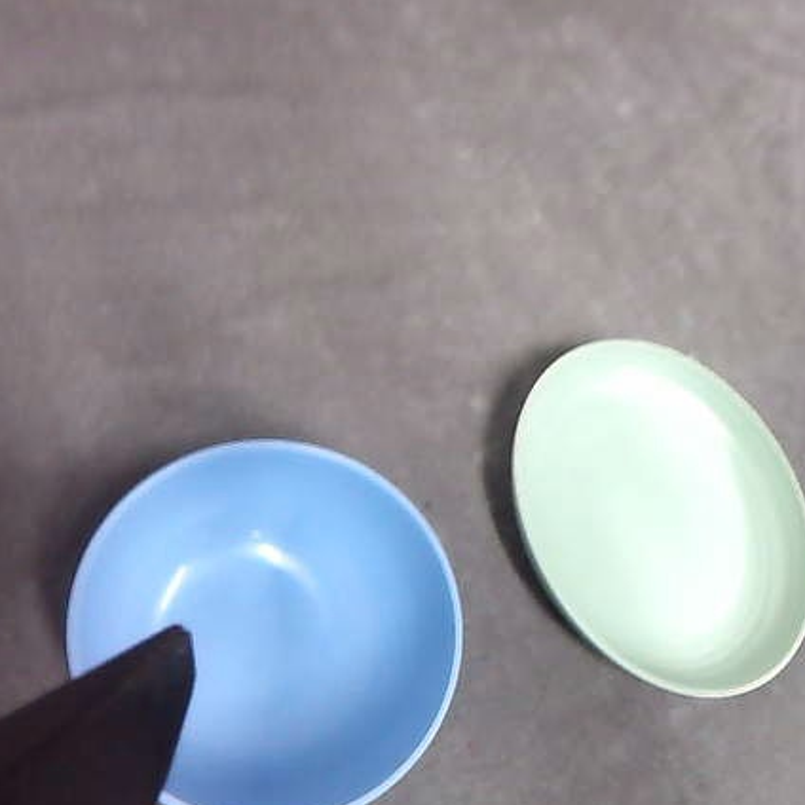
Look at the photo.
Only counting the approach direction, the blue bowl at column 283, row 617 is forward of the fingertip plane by 21 centimetres.
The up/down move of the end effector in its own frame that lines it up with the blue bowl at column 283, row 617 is 13 centimetres down.
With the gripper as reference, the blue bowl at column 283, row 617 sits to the left.
